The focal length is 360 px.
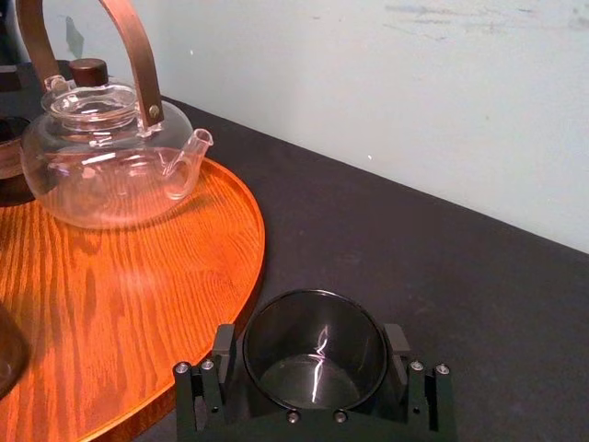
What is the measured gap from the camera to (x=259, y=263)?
0.27 metres

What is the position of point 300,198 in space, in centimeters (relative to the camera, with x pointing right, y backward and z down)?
(0.4, -36.5, -2.8)

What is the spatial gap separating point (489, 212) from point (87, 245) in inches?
14.49

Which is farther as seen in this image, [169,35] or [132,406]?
[169,35]

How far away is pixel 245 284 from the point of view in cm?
26.5

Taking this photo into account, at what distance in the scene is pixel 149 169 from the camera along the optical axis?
0.938ft

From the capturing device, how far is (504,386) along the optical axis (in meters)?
0.21

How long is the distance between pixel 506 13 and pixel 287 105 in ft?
0.80

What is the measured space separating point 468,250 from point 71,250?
0.33 meters

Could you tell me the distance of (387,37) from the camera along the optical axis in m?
0.34

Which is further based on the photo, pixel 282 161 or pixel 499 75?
pixel 282 161

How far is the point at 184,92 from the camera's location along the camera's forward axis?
0.56m

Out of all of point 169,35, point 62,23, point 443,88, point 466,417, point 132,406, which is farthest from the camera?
point 62,23

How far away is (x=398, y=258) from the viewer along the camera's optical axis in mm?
299

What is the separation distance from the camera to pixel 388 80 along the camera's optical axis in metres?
0.36

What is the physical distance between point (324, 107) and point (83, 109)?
24.7 centimetres

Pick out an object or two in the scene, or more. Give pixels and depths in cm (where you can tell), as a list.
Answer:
- tray (102, 305): 24.7 cm
- glass (313, 354)

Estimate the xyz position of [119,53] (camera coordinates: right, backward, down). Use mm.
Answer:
(-307, -621, -299)
